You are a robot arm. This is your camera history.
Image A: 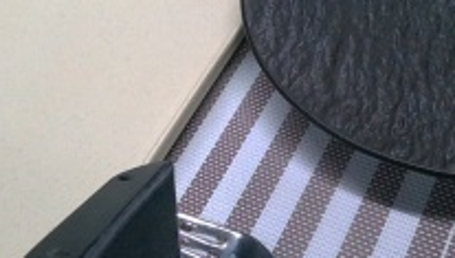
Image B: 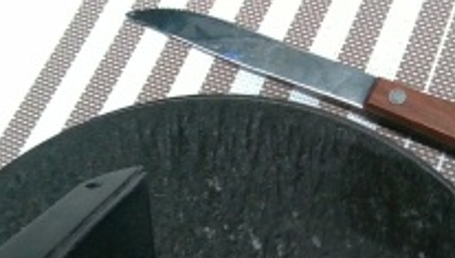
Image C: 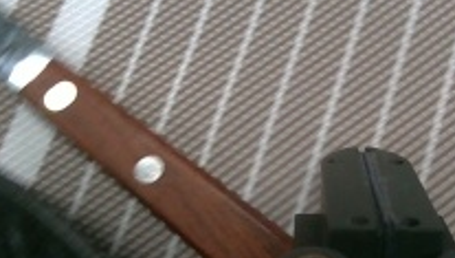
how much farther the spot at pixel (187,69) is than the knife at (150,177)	3 cm
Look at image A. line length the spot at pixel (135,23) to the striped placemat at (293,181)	13 cm
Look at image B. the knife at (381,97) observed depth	16 cm
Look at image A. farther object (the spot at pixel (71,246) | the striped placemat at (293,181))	the striped placemat at (293,181)
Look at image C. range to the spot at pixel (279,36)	12 cm
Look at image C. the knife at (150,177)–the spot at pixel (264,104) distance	4 cm
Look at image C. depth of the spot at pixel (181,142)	12 cm
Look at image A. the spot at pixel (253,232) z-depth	18 cm
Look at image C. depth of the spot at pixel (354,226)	7 cm
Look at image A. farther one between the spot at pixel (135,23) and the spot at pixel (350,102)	the spot at pixel (135,23)
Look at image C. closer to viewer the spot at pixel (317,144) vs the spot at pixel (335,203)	the spot at pixel (335,203)
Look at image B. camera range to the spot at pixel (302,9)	19 cm
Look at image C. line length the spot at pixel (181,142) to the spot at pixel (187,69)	2 cm
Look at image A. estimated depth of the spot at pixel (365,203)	17 cm
